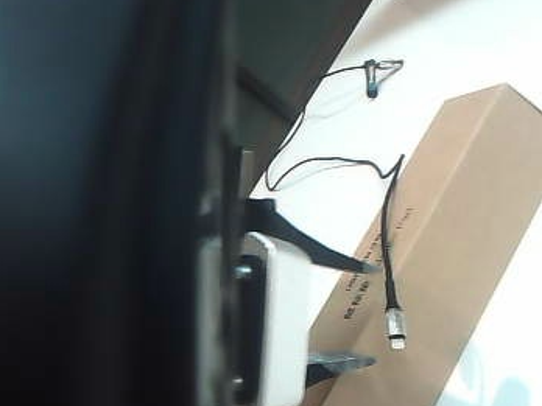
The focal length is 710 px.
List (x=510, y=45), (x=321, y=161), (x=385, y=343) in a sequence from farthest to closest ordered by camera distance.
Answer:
(x=321, y=161), (x=510, y=45), (x=385, y=343)

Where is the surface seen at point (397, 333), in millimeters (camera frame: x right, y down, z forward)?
(71, 73, 398)

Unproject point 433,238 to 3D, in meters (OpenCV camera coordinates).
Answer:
(0.102, 0.022, 0.446)

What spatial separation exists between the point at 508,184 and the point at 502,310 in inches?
3.32

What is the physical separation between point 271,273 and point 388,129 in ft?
1.675

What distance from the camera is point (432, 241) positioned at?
44.6cm

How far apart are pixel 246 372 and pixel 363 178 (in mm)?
489

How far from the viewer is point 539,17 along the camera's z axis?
0.644 meters

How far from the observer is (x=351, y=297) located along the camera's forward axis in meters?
0.459

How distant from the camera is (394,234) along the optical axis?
1.522 ft

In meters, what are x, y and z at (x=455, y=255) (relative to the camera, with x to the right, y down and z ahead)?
(0.116, 0.033, 0.451)

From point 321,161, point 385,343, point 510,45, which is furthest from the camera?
point 321,161

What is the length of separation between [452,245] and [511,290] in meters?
0.045

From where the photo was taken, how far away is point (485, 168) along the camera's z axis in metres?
0.464

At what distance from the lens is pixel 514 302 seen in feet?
1.438

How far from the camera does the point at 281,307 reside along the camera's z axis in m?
0.283

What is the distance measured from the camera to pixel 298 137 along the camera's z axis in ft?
3.392

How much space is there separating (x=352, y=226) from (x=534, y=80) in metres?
0.213

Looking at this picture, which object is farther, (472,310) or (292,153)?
(292,153)

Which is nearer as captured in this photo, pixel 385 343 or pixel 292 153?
pixel 385 343

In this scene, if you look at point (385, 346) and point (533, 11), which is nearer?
point (385, 346)

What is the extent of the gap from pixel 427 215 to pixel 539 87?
0.195 meters

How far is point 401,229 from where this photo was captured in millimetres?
462
